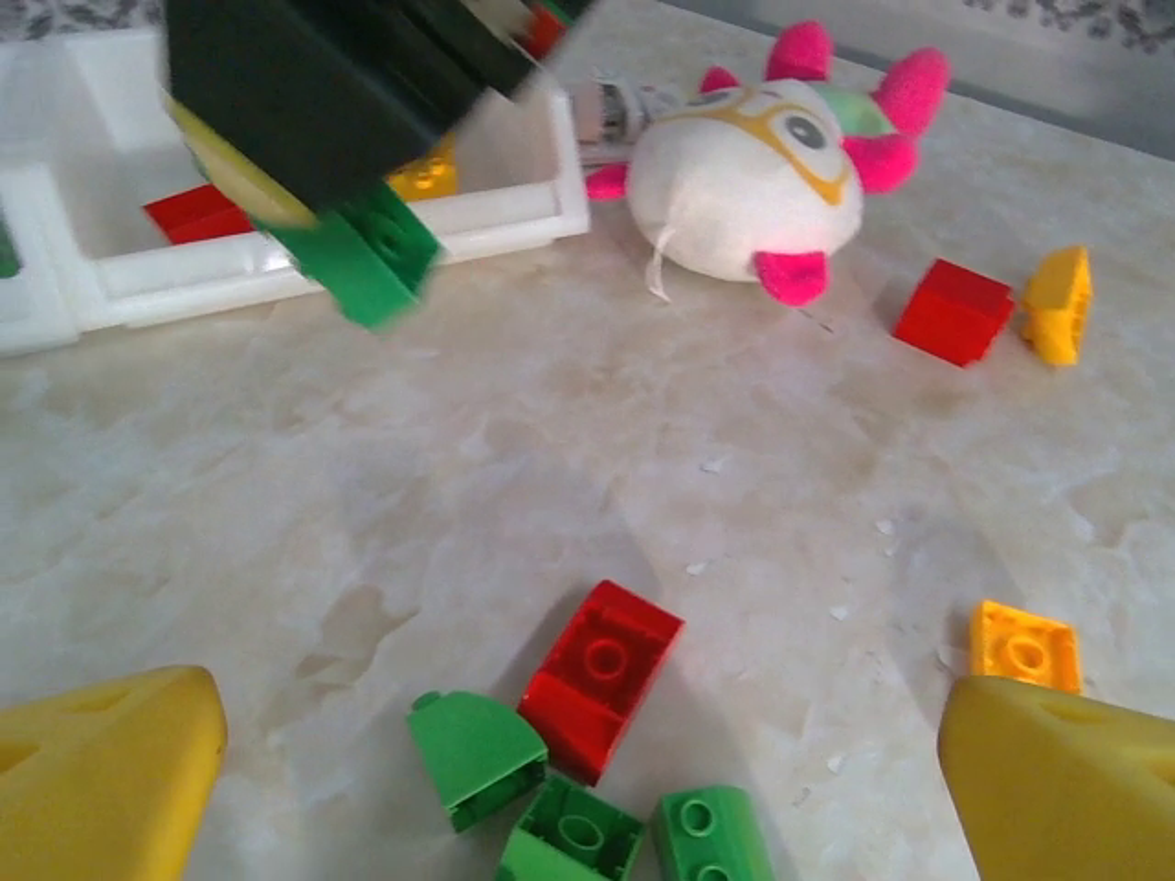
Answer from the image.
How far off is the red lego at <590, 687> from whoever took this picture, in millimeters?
225
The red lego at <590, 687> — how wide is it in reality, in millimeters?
31
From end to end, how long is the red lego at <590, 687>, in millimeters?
58
